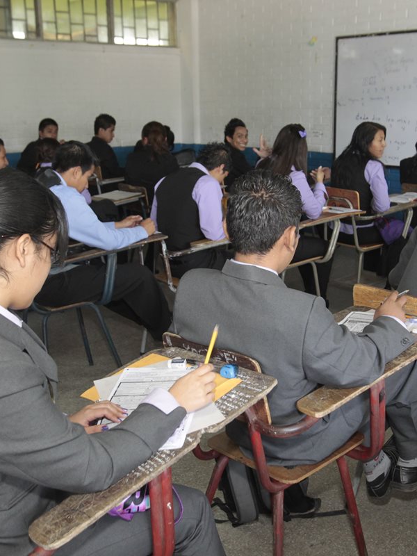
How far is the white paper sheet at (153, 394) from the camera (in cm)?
154.2
